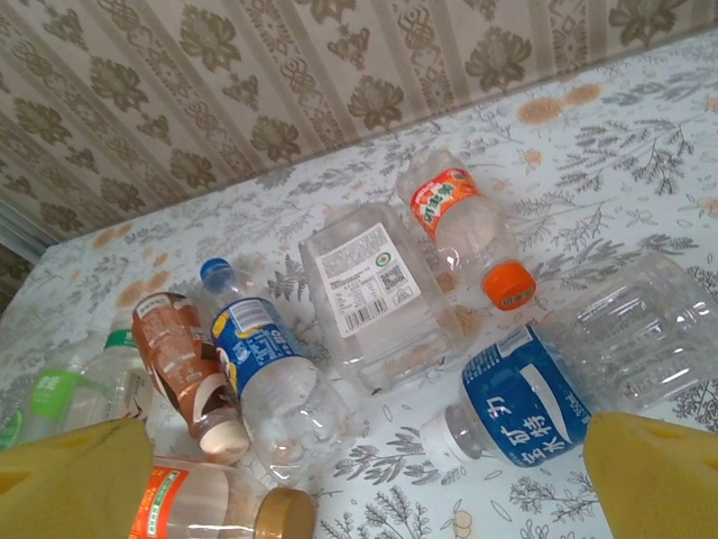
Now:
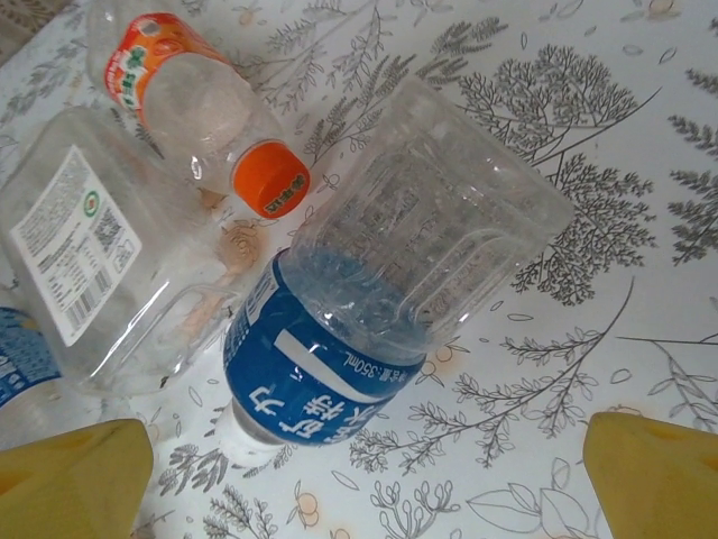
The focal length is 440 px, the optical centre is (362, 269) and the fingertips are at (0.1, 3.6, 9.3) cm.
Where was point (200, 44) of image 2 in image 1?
[481, 193]
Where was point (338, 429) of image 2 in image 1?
[534, 449]
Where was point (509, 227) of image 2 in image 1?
[704, 346]
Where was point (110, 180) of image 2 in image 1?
[402, 249]
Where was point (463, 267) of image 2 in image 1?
[663, 365]
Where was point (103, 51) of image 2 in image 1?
[415, 178]
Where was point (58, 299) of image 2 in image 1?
[341, 307]
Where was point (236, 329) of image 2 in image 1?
[484, 359]
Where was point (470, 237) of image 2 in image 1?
[676, 345]
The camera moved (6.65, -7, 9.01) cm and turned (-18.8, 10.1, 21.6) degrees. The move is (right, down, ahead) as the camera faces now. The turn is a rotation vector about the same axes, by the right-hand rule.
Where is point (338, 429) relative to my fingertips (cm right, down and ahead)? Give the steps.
Match in image 1: (534, 449)
Lens distortion: small
Corrected for the turn = (534, 449) rotated by (18.8, -10.1, -21.6) degrees = (466, 240)
Shift in y = 240 − 429 = -189 px
Pixels from centre = 240 − 269 = -29 px
Depth = (focal length × move down − pixels from centre × move ahead) ÷ shift = (440 × (-7) − (-29) × 9.01) ÷ (-189) = (-3080 − (-261.29)) ÷ (-189) = -2818.71 ÷ (-189) = 14.9 cm
Right of the camera = (x − centre x) × depth ÷ focal length = (338 − 362) × 14.9 ÷ 440 = -0.8 cm
Down from the camera = (y − centre y) × depth ÷ focal length = (429 − 269) × 14.9 ÷ 440 = 5.4 cm
Offset = (right, down, depth) − fingertips = (-0.8, 5.4, 14.9) − (0.1, 3.6, 9.3) = (-0.9, 1.8, 5.6) cm
Would the fingertips close on that exact spot? no
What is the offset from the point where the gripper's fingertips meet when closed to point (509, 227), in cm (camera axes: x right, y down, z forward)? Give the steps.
Match in image 1: (704, 346)
Lens distortion: small
Corrected for the turn = (704, 346) rotated by (18.8, -10.1, -21.6) degrees = (583, 94)
Shift in y = 94 − 227 = -133 px
Pixels from centre = 94 − 269 = -175 px
Depth = (focal length × move down − pixels from centre × move ahead) ÷ shift = (440 × (-7) − (-175) × 9.01) ÷ (-133) = (-3080 − (-1576.75)) ÷ (-133) = -1503.25 ÷ (-133) = 11.3 cm
Right of the camera = (x − centre x) × depth ÷ focal length = (509 − 362) × 11.3 ÷ 440 = 3.8 cm
Down from the camera = (y − centre y) × depth ÷ focal length = (227 − 269) × 11.3 ÷ 440 = -1.1 cm
Offset = (right, down, depth) − fingertips = (3.8, -1.1, 11.3) − (0.1, 3.6, 9.3) = (3.7, -4.7, 2.0) cm
Would the fingertips close on that exact spot? no
